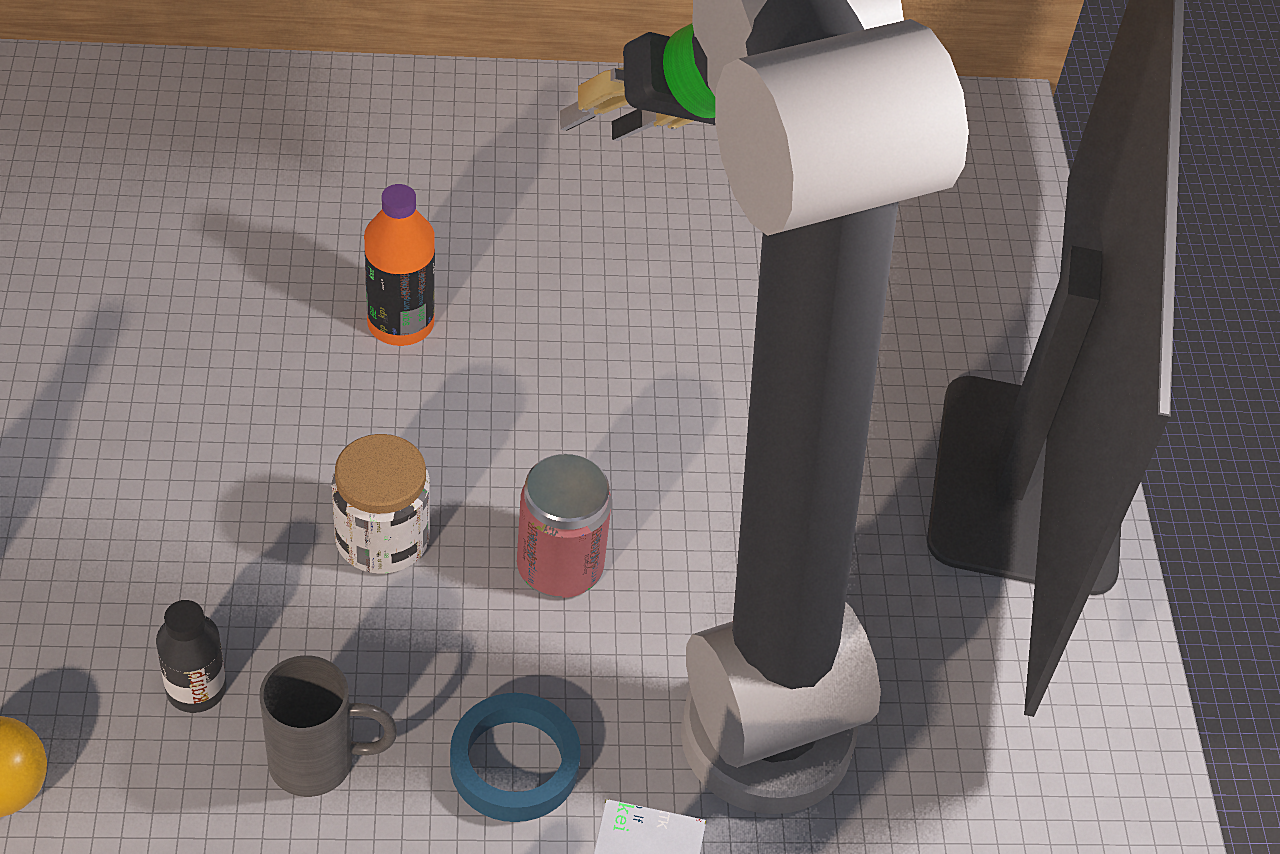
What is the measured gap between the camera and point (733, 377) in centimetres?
192.0

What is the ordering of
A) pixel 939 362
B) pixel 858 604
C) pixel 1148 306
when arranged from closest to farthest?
pixel 1148 306, pixel 858 604, pixel 939 362

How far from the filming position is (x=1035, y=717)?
1.716m

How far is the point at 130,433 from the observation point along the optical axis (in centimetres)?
182.3

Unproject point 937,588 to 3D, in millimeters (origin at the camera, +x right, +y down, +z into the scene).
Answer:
(259, 141, 1789)

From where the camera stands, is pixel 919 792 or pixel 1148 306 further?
pixel 919 792

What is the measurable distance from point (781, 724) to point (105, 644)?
1.851 ft

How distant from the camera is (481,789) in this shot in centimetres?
160.6

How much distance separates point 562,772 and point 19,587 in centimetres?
48.7

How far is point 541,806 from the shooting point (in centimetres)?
160.8

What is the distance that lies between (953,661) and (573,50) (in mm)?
802

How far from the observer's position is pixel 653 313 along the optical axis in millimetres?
1961

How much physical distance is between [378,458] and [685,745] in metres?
0.346

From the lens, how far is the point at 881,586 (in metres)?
1.786

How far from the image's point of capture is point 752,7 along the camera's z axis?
1.416 metres

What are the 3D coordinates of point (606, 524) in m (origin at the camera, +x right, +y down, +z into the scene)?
(-0.028, 0.081, 1.699)
